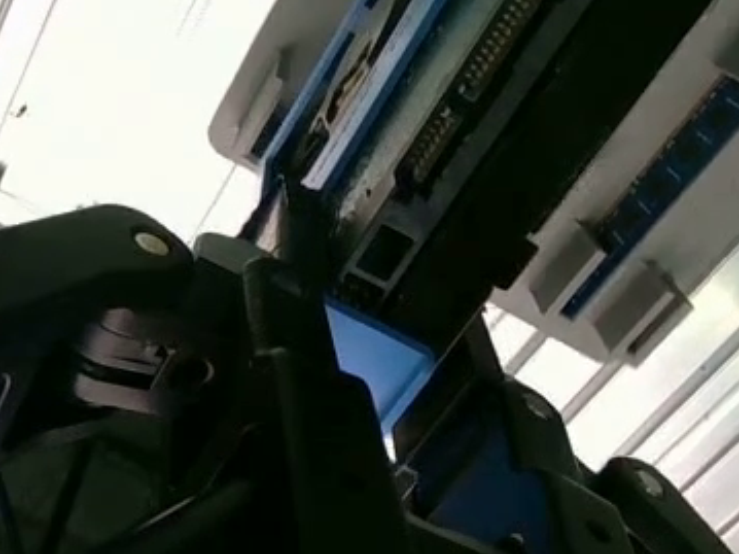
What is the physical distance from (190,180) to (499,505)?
25.1 cm

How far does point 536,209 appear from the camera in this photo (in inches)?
4.68

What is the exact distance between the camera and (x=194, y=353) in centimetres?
10.8

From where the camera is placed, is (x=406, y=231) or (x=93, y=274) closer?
(x=93, y=274)

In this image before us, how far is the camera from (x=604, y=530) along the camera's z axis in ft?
0.314

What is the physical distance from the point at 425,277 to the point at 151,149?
0.229 meters

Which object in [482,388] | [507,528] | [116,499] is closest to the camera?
[507,528]

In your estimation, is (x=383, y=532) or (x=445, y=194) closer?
(x=383, y=532)

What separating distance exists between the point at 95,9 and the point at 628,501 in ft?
0.866

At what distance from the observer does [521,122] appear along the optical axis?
11.4 centimetres

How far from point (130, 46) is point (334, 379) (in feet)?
0.817

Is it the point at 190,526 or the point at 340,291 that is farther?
the point at 340,291

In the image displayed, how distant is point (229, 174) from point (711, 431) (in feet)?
0.866

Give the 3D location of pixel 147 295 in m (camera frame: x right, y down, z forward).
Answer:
(-0.028, 0.002, 0.100)

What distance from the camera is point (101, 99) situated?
12.40 inches

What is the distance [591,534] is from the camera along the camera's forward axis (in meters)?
0.094

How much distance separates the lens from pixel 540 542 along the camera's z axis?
94 mm

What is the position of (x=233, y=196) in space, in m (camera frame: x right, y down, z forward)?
(-0.056, -0.033, 0.336)

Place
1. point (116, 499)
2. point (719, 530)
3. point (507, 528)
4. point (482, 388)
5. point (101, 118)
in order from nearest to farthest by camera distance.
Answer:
point (507, 528)
point (482, 388)
point (101, 118)
point (719, 530)
point (116, 499)

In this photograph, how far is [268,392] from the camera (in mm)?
89

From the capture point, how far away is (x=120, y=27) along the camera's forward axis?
0.994ft

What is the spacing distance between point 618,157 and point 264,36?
0.474 feet

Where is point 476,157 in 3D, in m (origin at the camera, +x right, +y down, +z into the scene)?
(0.015, -0.017, 0.117)
